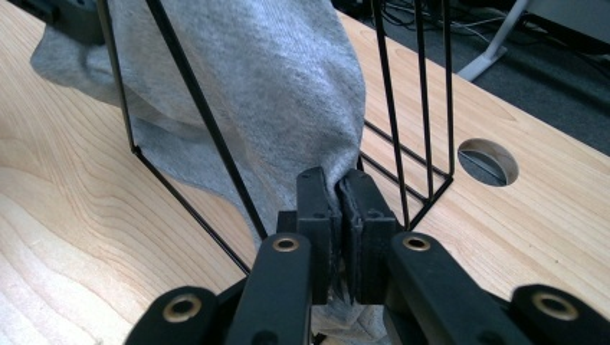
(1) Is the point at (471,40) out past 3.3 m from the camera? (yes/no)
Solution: No.
